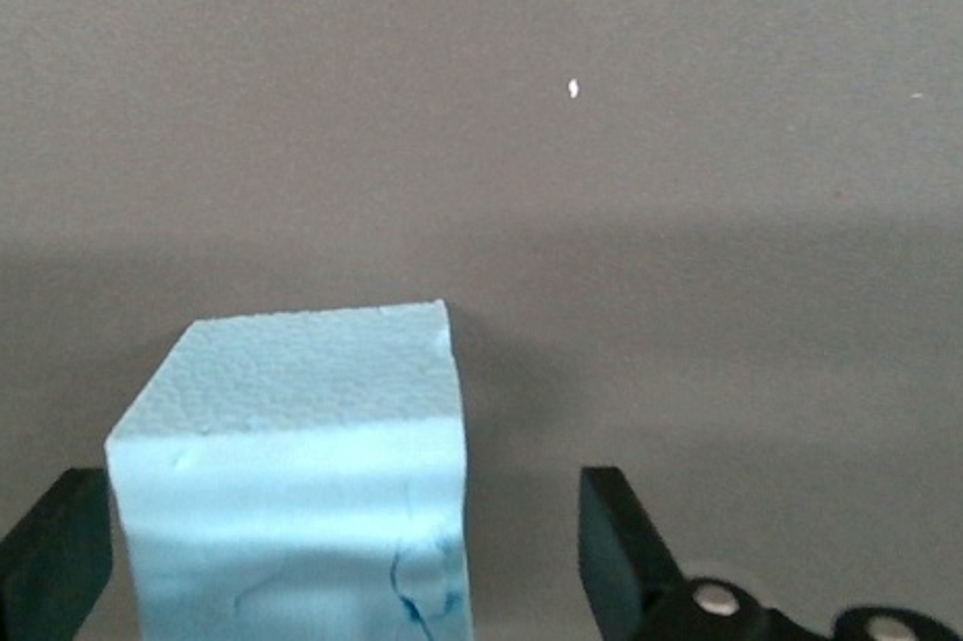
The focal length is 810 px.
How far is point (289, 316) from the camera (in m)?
0.180
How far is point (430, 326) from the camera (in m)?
0.166
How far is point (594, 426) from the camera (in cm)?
18.6
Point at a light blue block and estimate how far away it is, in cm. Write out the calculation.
Pixel: (289, 459)
Edge pixels: (123, 525), (460, 504)
Apparent span = sqrt((460 - 123)^2 + (525 - 504)^2) = 338 px
True span: about 5.2 cm
Distance = focal length * true span / apparent span = 810 * 5.2 / 338 = 12.5 cm
